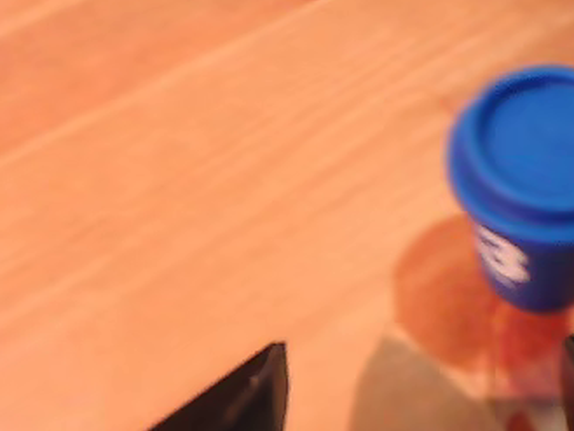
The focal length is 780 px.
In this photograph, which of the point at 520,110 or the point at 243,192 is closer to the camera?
the point at 520,110

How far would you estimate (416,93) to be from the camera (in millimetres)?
198

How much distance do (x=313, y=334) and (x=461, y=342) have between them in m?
0.031

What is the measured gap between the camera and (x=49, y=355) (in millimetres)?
176

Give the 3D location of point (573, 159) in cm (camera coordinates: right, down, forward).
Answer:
(4.8, -0.9, 12.8)

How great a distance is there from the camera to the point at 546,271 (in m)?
0.138

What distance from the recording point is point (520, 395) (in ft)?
0.490

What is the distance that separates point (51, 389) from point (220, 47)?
0.327 ft

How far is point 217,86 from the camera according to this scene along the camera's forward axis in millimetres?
212

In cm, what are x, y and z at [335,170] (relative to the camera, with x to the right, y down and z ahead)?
(1.2, -1.1, 18.9)

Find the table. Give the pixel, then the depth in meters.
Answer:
[88, 114], 0.214 meters

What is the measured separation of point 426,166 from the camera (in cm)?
18.4

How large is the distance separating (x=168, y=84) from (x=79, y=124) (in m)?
0.025

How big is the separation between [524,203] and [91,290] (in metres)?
0.102

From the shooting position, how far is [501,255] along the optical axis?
0.463 feet

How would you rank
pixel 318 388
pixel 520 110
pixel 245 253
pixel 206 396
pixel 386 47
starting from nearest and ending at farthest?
pixel 206 396 < pixel 520 110 < pixel 318 388 < pixel 245 253 < pixel 386 47

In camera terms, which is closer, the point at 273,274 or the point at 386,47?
the point at 273,274

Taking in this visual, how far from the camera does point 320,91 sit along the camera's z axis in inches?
8.03
